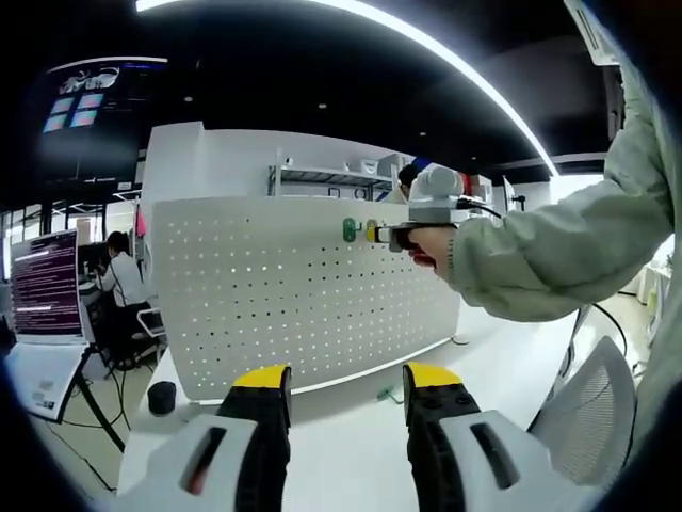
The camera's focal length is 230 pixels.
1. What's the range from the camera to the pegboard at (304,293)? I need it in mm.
I'd say 381 mm.
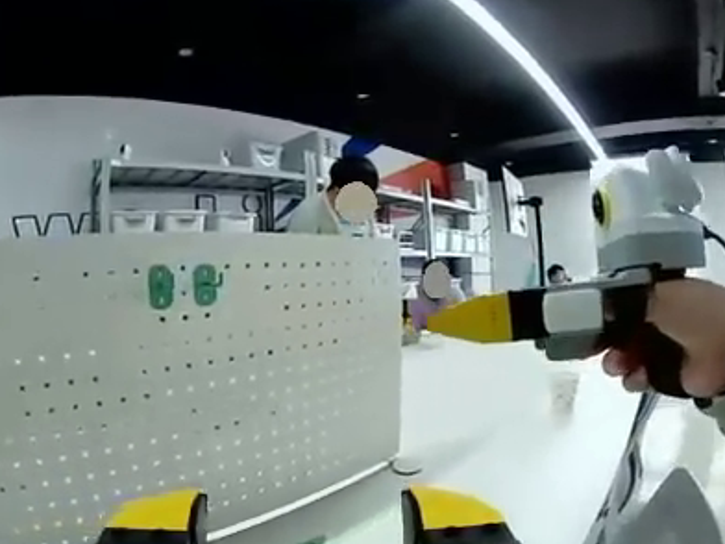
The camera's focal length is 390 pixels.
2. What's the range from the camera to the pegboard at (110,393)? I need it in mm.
I'd say 307 mm.
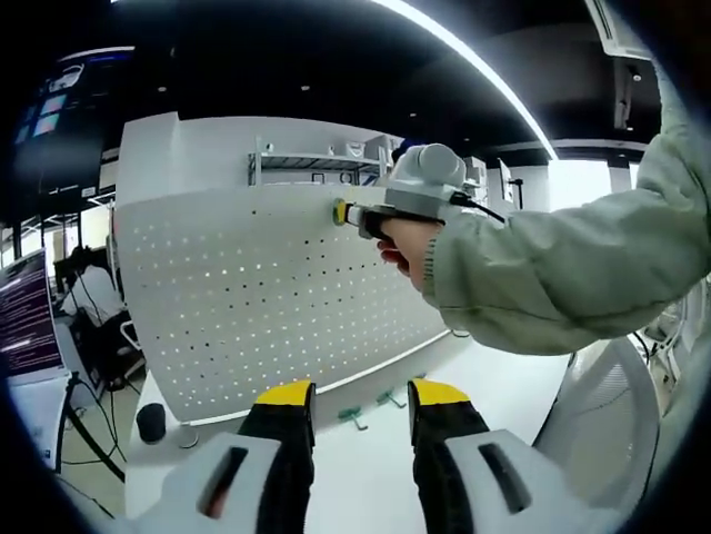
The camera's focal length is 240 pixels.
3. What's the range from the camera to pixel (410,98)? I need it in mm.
I'd say 2425 mm.
